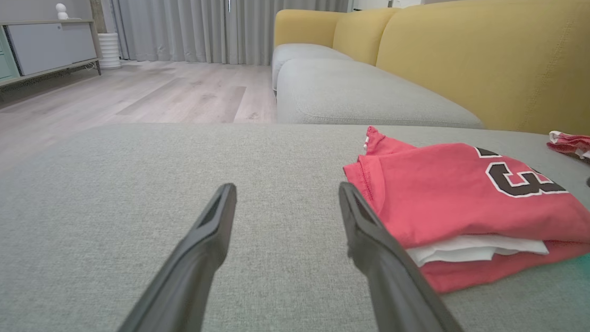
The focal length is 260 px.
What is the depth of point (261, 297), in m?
0.177
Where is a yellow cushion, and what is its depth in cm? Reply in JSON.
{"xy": [518, 55], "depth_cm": 65.7}
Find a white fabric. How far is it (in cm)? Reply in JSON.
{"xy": [466, 248], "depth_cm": 18.5}
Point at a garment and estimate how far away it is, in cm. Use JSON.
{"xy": [445, 191], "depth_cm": 23.4}
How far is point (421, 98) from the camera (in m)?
0.768
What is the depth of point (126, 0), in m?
3.078
